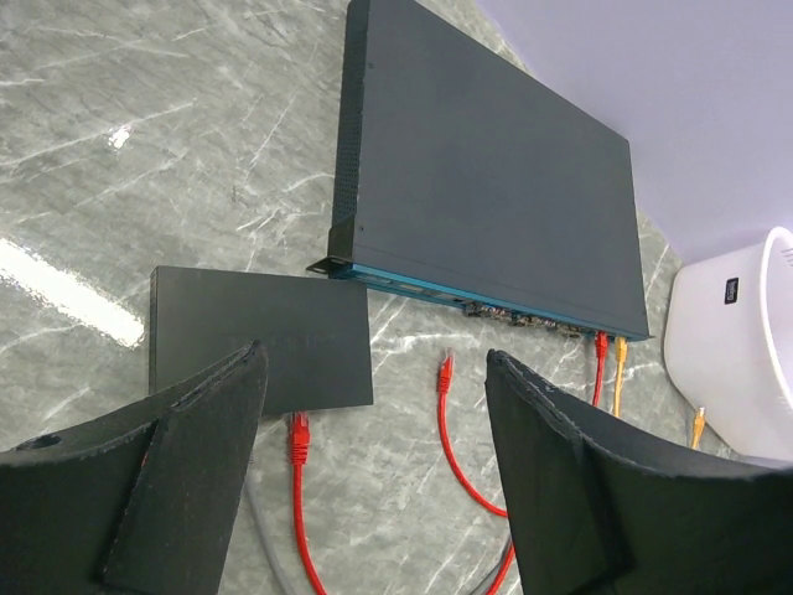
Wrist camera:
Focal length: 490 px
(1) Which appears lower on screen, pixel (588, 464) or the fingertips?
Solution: pixel (588, 464)
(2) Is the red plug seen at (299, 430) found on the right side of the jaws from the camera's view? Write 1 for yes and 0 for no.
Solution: 0
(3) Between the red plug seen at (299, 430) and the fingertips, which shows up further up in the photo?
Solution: the fingertips
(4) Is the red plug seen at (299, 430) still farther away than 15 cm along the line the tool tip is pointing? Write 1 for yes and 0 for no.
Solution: 0
